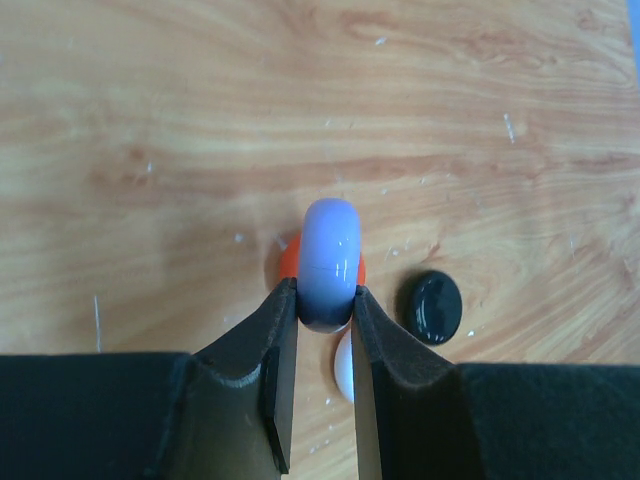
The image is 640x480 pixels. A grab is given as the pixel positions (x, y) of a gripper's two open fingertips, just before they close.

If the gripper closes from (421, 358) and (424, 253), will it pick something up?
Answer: Yes

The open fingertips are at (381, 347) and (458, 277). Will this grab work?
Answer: Yes

